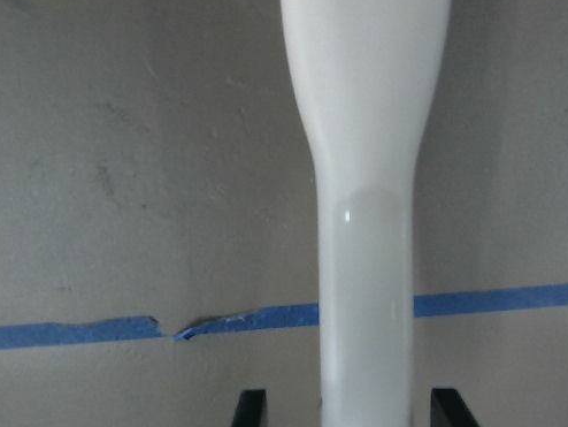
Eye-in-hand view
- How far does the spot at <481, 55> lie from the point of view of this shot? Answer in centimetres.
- 17.2 centimetres, roughly.
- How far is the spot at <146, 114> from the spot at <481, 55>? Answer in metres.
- Best guess: 0.110 metres.
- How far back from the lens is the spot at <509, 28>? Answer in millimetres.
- 169 millimetres.
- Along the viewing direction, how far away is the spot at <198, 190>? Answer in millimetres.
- Looks like 185 millimetres.
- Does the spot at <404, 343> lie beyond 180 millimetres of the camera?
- nope
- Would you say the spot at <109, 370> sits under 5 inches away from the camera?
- nope
